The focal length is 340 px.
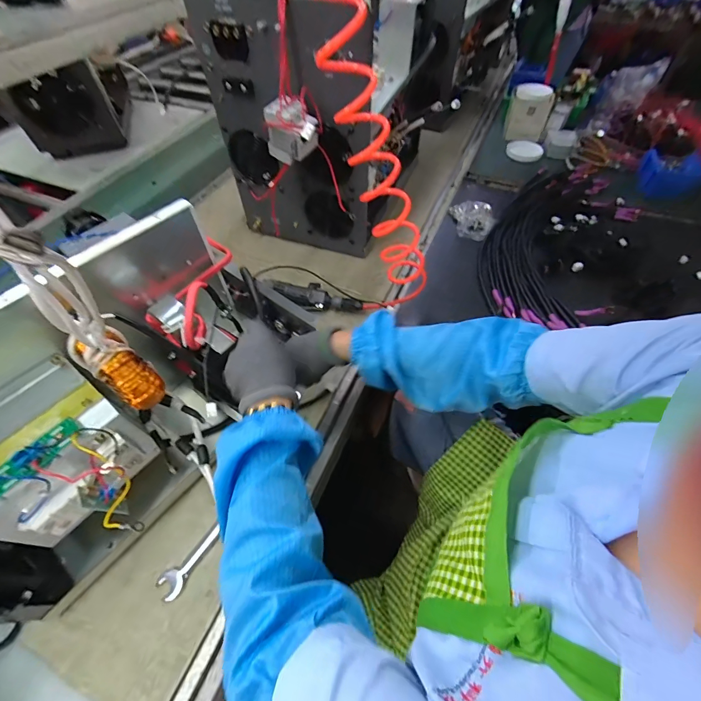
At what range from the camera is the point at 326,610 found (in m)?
0.266

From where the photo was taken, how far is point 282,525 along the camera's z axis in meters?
0.305

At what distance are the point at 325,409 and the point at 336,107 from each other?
0.503m

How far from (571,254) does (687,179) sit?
39.0 centimetres

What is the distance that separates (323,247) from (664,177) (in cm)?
83.0

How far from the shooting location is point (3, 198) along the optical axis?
1.084m

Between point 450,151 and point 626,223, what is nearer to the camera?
point 626,223

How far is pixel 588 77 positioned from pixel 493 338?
1167 millimetres

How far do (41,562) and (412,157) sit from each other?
1.220 meters

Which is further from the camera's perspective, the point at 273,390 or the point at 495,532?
the point at 273,390

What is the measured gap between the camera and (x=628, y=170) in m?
0.883

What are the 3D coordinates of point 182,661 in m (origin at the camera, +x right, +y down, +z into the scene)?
(-0.199, 0.369, 0.405)

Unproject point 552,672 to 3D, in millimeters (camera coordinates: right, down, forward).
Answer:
(101, 161, 170)

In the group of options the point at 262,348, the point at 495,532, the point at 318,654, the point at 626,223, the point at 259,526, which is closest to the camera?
the point at 318,654

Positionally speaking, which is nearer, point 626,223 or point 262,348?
point 262,348

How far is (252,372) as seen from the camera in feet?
1.333

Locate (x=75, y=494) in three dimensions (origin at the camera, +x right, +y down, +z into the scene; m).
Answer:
(-0.308, 0.161, 0.382)

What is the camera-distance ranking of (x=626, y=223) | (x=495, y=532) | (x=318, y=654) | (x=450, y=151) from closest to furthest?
(x=318, y=654), (x=495, y=532), (x=626, y=223), (x=450, y=151)

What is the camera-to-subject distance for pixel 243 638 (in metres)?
0.246

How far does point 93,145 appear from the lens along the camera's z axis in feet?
3.868

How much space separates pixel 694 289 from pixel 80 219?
1105 millimetres

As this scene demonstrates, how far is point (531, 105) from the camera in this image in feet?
3.186

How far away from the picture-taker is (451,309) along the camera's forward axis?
27.60 inches
